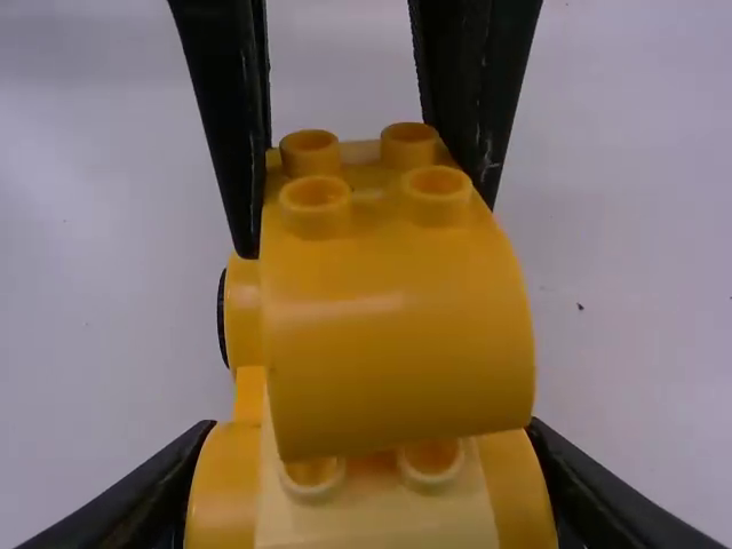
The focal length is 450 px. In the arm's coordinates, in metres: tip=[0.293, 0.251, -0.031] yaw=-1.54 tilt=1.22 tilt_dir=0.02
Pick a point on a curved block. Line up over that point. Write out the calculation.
Curved block: at (395, 332)
Going straight down, the gripper lands at: (370, 444)
Gap right in the image ≈ 0.002 m
Gap up in the image ≈ -0.008 m, ignoring height (the point only appears above the landing spot because of the viewpoint)
Image right, in the arm's axes = (cos(yaw), sin(yaw)) = (cos(-1.54), sin(-1.54)) = (0.031, -1.000)
Image up, in the arm's axes = (-sin(yaw), cos(yaw)) = (1.000, 0.031)
Move = gap right · image right + gap up · image up = 0.002 · (0.031, -1.000) + (-0.008) · (1.000, 0.031) = (-0.008, -0.002) m
New position = tip + move = (0.293, 0.251) + (-0.008, -0.002) = (0.285, 0.249) m
Distance to move = √((-0.008)² + (-0.002)²) = 0.008 m
Already lined up (within 0.02 m)? 0.008 < 0.02, so yes
